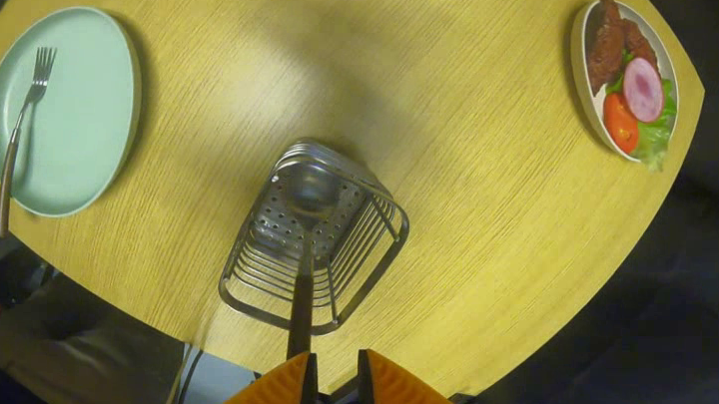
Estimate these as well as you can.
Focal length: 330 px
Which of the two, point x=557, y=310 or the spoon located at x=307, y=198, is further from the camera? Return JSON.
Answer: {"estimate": "point x=557, y=310"}
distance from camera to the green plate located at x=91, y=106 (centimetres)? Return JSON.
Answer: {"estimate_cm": 19.0}
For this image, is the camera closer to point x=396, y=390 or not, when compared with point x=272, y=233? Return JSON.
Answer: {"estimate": true}
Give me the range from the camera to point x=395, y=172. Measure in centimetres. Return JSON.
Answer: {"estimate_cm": 25.4}
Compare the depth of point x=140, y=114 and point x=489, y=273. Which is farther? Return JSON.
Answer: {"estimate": "point x=489, y=273"}
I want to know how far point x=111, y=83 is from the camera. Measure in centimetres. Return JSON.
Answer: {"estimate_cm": 18.7}
